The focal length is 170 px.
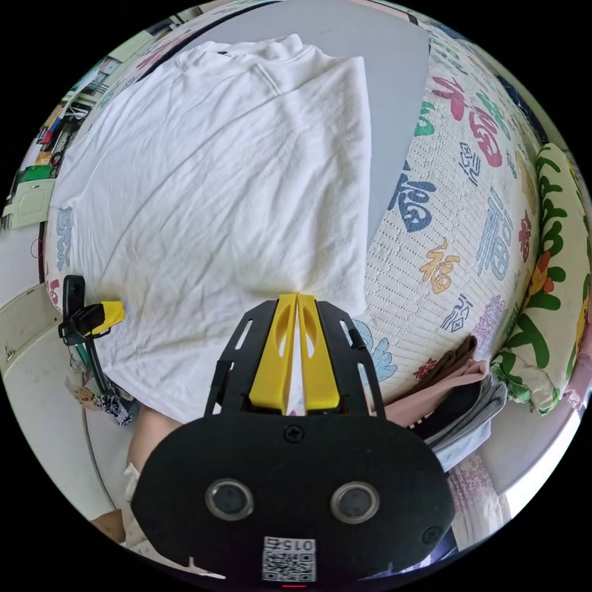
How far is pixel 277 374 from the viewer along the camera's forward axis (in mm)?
69

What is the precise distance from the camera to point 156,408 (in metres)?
0.24

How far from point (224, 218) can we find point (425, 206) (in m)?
0.20

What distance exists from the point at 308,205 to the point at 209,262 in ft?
0.34

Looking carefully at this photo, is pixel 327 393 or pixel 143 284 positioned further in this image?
pixel 143 284

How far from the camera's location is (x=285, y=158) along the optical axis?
0.382 feet

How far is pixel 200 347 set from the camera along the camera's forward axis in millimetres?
177

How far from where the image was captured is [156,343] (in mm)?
176

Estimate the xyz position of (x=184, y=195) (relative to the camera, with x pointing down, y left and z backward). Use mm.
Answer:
(-98, 105, -124)

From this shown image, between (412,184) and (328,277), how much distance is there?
13.6cm

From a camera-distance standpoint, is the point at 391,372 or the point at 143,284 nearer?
the point at 143,284

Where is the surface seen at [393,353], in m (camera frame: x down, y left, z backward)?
(0.069, -0.128, -0.206)

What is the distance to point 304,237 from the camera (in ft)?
0.47

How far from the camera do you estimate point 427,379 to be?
0.23m

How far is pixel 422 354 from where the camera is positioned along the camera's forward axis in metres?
0.21

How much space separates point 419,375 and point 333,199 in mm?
283

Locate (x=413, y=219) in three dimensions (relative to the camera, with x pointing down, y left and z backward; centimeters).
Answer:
(-8.6, -12.1, -14.6)

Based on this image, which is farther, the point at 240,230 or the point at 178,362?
the point at 178,362

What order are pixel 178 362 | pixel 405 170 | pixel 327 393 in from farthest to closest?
pixel 178 362, pixel 405 170, pixel 327 393

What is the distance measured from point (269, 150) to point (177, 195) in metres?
0.09

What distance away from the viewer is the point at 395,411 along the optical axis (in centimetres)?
25.3

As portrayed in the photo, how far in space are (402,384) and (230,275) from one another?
28.8 centimetres

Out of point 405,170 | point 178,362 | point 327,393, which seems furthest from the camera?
point 178,362
